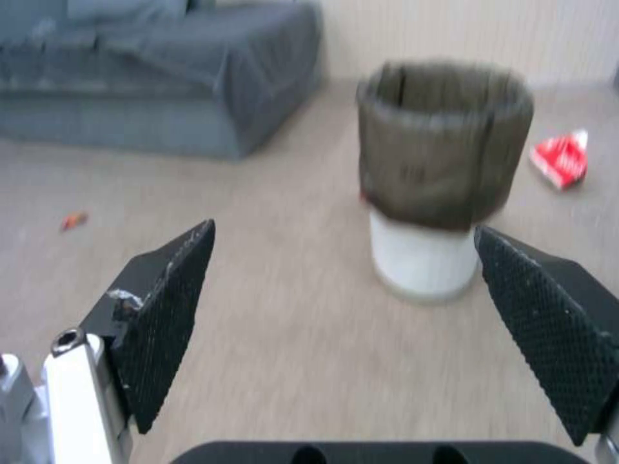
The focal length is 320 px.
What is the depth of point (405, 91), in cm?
60.5
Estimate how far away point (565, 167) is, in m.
0.75
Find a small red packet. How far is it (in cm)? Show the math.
Location: (560, 156)
Endpoints: (556, 138), (570, 186)
Span in pixels = √((570 - 556)² + (186 - 138)²) = 50 px
Physical span ≈ 12.9 cm
Depth = focal length · physical span / span in pixels = 320 · 12.9 / 50 = 82.6 cm
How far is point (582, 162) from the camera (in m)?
0.73
